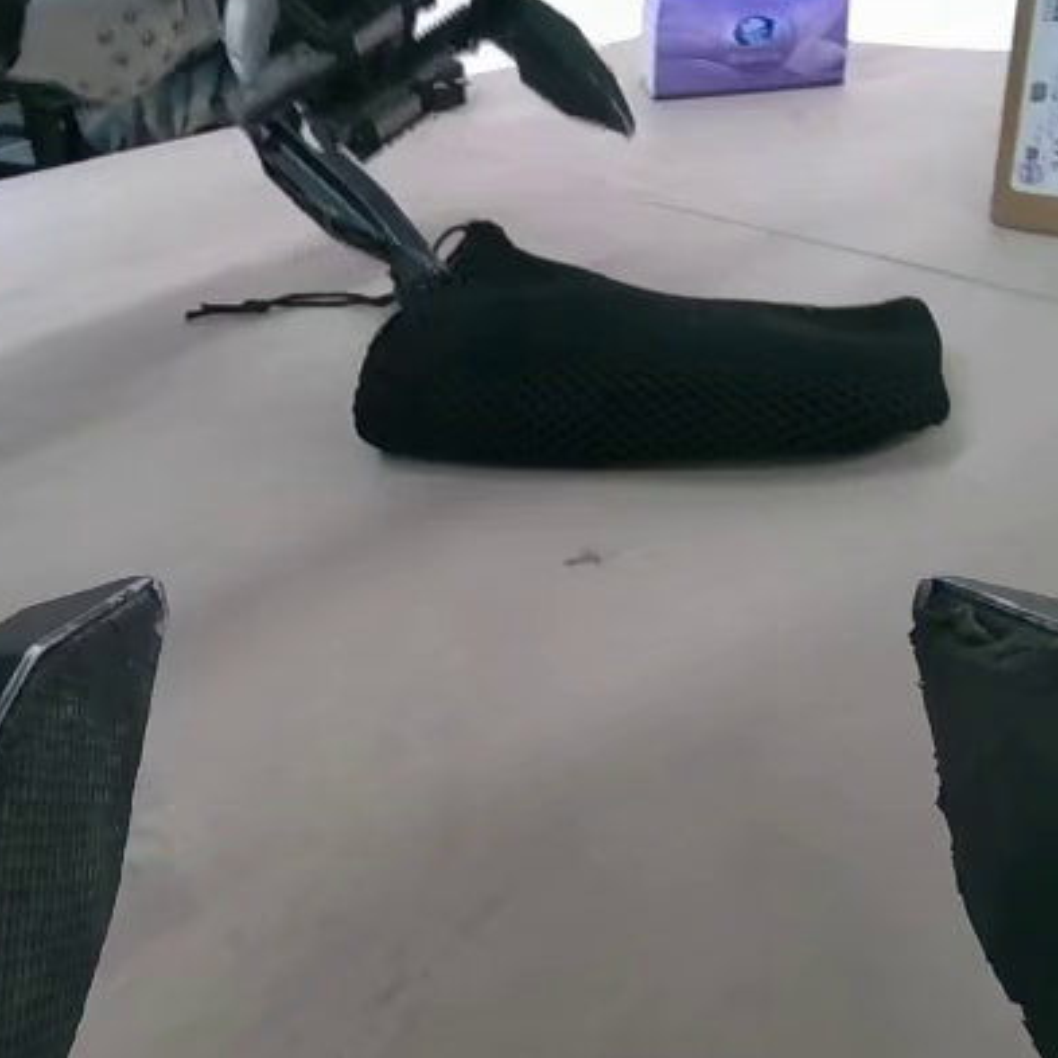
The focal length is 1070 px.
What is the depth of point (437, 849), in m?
0.173
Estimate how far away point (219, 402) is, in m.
0.338
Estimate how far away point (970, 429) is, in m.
0.268
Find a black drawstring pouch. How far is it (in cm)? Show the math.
Pixel: (502, 383)
Edge pixels: (377, 336), (943, 379)
Apparent size = sqrt((943 - 377)^2 + (379 - 336)^2) = 568 px
Physical size ≈ 14.6 cm
Depth = focal length * physical size / apparent size = 1070 * 14.6 / 568 = 27.5 cm
